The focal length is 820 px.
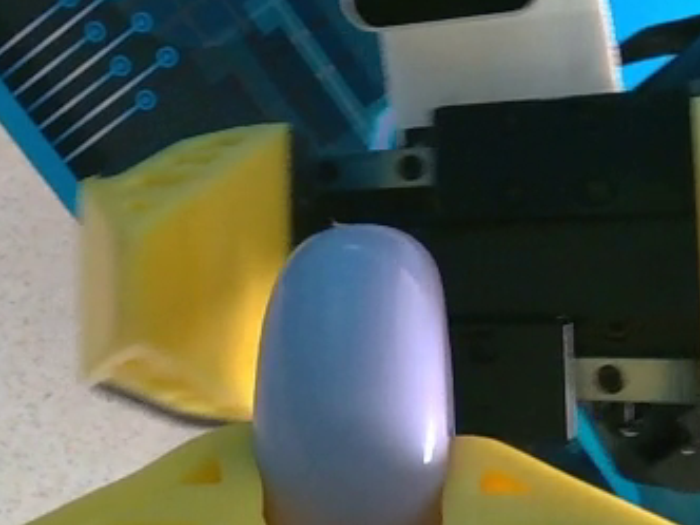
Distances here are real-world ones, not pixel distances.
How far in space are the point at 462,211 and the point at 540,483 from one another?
93mm

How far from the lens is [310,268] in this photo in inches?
3.47

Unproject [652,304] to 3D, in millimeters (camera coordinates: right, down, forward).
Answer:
(58, 8, 158)

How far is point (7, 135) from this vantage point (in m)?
0.657

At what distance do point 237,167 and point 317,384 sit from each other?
0.214ft

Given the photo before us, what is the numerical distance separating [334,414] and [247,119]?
2.154ft

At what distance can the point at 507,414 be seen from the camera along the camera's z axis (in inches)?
6.47

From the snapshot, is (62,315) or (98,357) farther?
(62,315)

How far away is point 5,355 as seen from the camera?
513 millimetres

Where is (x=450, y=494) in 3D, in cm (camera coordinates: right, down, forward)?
(0.9, 2.1, 7.8)

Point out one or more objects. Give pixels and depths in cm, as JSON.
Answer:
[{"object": "lilac round charging case", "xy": [351, 395], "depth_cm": 7.8}]

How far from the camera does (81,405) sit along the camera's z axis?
55.2 centimetres

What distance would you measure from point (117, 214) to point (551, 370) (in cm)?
9.0

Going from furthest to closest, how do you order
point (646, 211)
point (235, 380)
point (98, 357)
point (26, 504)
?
point (26, 504), point (646, 211), point (235, 380), point (98, 357)

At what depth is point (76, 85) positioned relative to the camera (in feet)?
2.343

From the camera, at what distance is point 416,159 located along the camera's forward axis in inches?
7.03

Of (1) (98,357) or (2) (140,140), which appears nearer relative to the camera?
(1) (98,357)

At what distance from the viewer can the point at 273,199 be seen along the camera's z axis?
0.499ft
